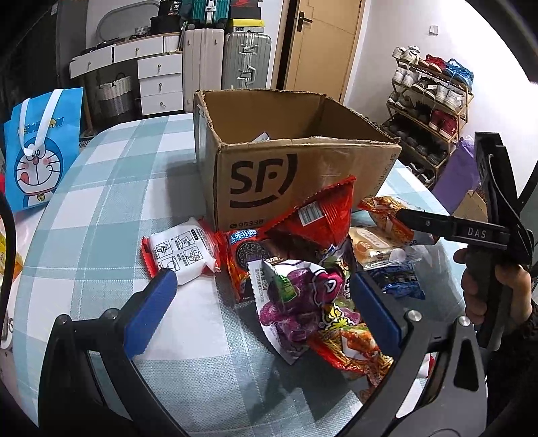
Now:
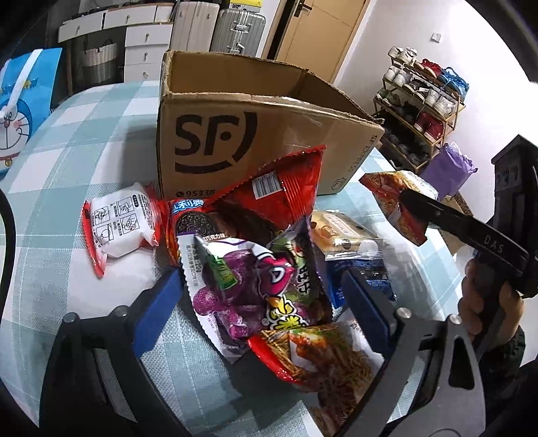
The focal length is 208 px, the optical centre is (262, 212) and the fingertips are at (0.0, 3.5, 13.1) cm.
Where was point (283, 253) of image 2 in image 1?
[333, 268]
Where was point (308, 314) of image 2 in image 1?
[353, 315]
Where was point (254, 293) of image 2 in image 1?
[311, 303]
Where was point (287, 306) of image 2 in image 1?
[336, 311]
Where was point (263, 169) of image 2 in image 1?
[307, 201]
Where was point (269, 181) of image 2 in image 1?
[312, 210]
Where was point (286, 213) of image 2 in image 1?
[328, 235]
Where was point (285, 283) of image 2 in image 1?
[337, 292]
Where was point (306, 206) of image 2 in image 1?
[344, 227]
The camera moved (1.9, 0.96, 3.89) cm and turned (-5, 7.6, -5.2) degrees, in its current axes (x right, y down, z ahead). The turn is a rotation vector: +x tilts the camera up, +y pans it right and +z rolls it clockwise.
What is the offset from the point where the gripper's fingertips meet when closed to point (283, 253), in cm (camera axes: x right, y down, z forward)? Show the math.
In image 1: (333, 268)
Lens distortion: too large to triangulate
Depth by eye ≈ 14.6 cm
Right of the camera = (x − centre x) × depth ÷ focal length = (283 − 262) × 14.6 ÷ 208 = 1.5 cm
Down from the camera = (y − centre y) × depth ÷ focal length = (253 − 212) × 14.6 ÷ 208 = 2.9 cm
Offset = (right, down, depth) − fingertips = (1.5, 2.9, 14.6) − (0.0, 3.5, 13.1) = (1.5, -0.6, 1.5) cm
If I closed now, would that point be between the fingertips? no
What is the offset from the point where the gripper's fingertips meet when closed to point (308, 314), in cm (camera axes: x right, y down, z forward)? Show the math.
In image 1: (353, 315)
Lens distortion: too large to triangulate
Depth by eye ≈ 15.0 cm
Right of the camera ≈ 3.7 cm
Down from the camera ≈ 8.2 cm
Offset = (right, down, depth) − fingertips = (3.7, 8.2, 15.0) − (0.0, 3.5, 13.1) = (3.7, 4.7, 1.9) cm
If I closed now, would that point be between the fingertips? no
